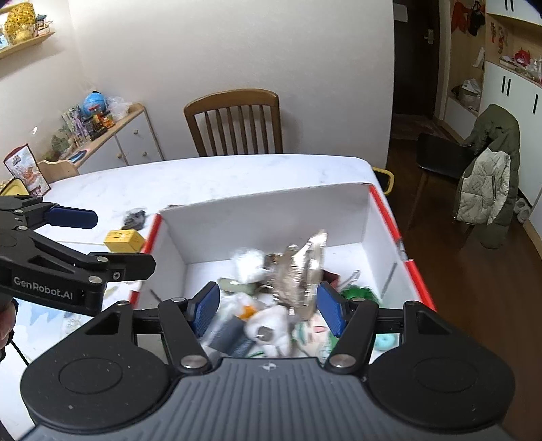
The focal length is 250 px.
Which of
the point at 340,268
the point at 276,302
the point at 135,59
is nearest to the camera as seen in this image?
the point at 276,302

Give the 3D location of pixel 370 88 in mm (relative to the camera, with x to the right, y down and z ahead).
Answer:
(475, -647, 994)

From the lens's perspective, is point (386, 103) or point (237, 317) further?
point (386, 103)

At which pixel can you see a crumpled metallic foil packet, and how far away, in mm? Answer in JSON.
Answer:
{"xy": [303, 271], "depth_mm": 257}

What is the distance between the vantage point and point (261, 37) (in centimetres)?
88.9

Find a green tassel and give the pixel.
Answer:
[359, 293]

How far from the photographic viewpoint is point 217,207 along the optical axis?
30.9 centimetres

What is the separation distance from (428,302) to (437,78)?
3020 mm

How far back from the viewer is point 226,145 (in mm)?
1212

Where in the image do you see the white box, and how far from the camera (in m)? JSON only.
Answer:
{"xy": [264, 231], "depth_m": 0.340}

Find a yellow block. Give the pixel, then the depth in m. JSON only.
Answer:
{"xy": [124, 240], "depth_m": 0.392}

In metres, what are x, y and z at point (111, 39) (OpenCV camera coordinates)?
(-0.818, -0.976, 0.856)

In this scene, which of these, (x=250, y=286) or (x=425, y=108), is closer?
(x=250, y=286)

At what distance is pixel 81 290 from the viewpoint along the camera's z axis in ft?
0.293

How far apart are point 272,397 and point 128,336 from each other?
0.046 m

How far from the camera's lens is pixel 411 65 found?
1.951 meters

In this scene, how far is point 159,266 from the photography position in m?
0.287

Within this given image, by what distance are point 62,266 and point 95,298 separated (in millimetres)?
24

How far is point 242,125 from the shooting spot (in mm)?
1109

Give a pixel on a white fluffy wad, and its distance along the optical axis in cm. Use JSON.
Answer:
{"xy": [249, 265], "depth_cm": 31.4}

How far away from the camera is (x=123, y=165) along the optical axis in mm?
1033

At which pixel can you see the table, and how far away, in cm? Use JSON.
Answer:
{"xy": [237, 180], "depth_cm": 52.3}

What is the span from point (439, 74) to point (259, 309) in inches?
120.45
